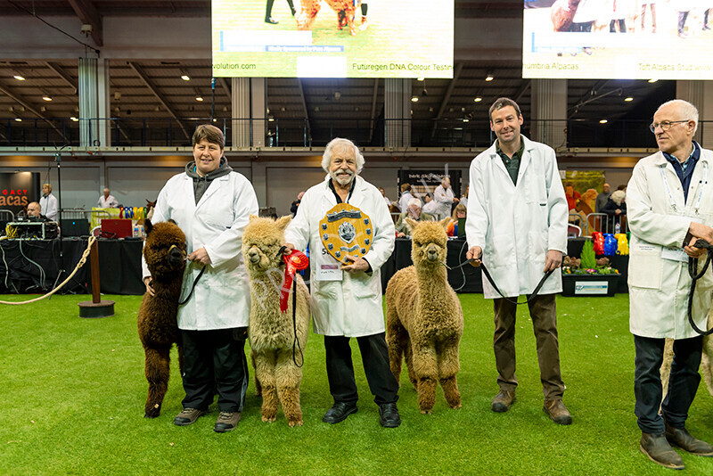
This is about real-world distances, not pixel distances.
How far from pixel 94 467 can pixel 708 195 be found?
131 inches

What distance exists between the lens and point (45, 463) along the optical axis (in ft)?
7.63

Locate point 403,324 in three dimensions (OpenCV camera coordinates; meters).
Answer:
(0.32, 0.59, 3.16)

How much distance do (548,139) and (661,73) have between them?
7695mm

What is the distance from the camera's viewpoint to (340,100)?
22.8m

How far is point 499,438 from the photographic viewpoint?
257 centimetres

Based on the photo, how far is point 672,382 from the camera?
241 cm

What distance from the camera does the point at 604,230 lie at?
492 inches

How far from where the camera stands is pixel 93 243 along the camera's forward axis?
5918mm

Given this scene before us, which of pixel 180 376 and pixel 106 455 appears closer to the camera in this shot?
pixel 106 455

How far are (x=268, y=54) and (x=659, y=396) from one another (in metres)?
8.25

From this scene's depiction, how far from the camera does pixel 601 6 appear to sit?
823 cm

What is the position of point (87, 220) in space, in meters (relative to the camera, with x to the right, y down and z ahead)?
(-8.45, -0.55, 14.41)

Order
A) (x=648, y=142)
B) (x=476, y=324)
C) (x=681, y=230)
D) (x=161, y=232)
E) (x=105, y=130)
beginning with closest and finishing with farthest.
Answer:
(x=681, y=230) < (x=161, y=232) < (x=476, y=324) < (x=105, y=130) < (x=648, y=142)

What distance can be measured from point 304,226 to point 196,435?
1360 millimetres

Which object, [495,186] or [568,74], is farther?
[568,74]

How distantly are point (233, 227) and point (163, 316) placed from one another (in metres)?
0.69

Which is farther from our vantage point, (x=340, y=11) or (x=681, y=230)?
(x=340, y=11)

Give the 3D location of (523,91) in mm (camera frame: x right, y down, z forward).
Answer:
(7637, -6700, 20938)

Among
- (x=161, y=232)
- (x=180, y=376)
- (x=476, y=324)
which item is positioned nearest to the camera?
(x=161, y=232)

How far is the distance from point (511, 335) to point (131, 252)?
20.6 feet

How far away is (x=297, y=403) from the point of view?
2740 millimetres

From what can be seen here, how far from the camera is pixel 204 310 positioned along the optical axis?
2730mm
